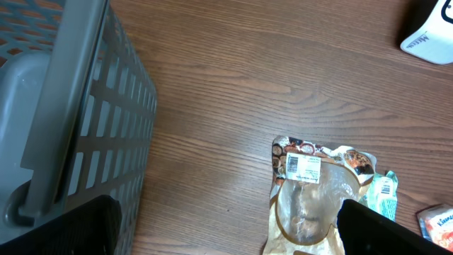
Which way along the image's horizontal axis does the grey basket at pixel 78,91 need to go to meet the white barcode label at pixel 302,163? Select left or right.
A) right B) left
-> A)
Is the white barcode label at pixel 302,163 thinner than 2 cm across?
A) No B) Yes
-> A)
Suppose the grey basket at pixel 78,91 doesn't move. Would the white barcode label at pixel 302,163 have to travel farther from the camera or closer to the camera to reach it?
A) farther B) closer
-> B)
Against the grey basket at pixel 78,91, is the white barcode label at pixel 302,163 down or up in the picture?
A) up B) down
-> B)
